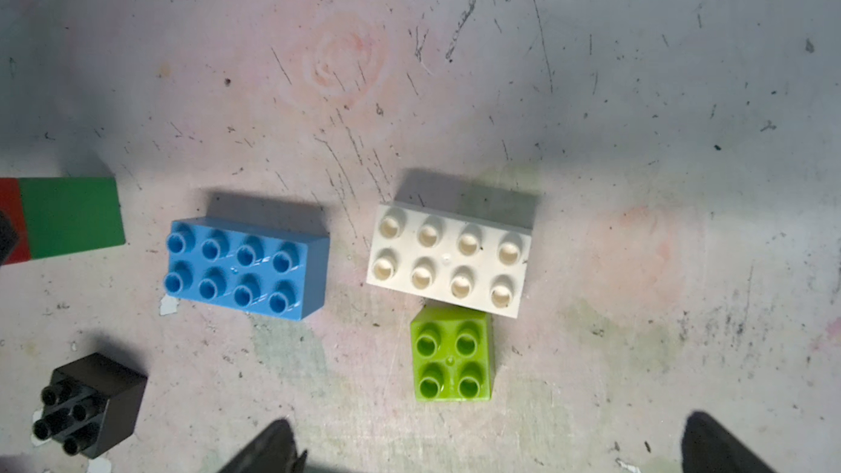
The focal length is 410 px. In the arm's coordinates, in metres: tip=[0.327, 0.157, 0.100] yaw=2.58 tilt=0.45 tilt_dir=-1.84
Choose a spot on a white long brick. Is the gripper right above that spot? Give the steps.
White long brick: at (450, 256)
Where the gripper would land: (510, 313)
Offset right in the picture ≈ -0.024 m
Offset up in the picture ≈ 0.026 m
Picture right, in the arm's axes = (cos(yaw), sin(yaw)) = (cos(2.58), sin(2.58)) = (-0.846, 0.533)
Picture up, in the arm's axes = (-sin(yaw), cos(yaw)) = (-0.533, -0.846)
Move = offset right × picture right + offset up × picture up = -0.024 × (-0.846, 0.533) + 0.026 × (-0.533, -0.846) = (0.006, -0.035) m
Target = tip + move = (0.327, 0.157) + (0.006, -0.035) = (0.333, 0.122) m
Distance to move = √(0.006² + (-0.035)²) = 0.036 m
Lined up (within 0.02 m)? 0.036 ≥ 0.02, so no
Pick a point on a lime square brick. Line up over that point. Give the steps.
Lime square brick: at (452, 358)
Where the gripper would land: (510, 313)
Offset right in the picture ≈ -0.023 m
Offset up in the picture ≈ -0.013 m
Picture right, in the arm's axes = (cos(yaw), sin(yaw)) = (cos(2.58), sin(2.58)) = (-0.846, 0.533)
Picture up, in the arm's axes = (-sin(yaw), cos(yaw)) = (-0.533, -0.846)
Move = offset right × picture right + offset up × picture up = -0.023 × (-0.846, 0.533) + (-0.013) × (-0.533, -0.846) = (0.026, -0.001) m
Target = tip + move = (0.327, 0.157) + (0.026, -0.001) = (0.353, 0.156) m
Distance to move = √(0.026² + (-0.001)²) = 0.026 m
Lined up before moving (within 0.02 m)? 0.026 ≥ 0.02, so no
